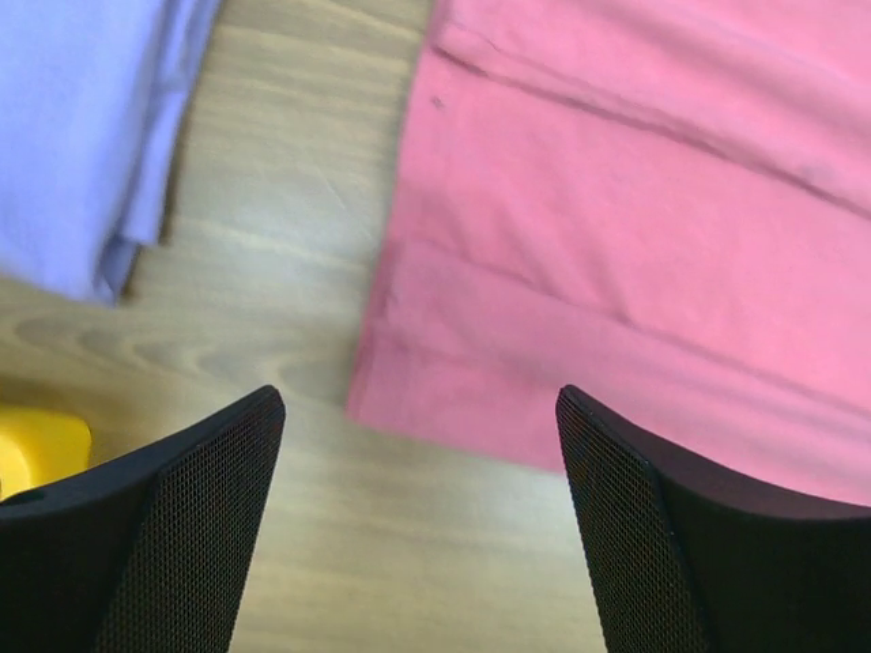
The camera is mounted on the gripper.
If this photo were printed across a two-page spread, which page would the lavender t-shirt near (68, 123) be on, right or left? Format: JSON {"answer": "left"}
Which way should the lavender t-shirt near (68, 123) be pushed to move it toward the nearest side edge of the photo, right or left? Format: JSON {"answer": "left"}
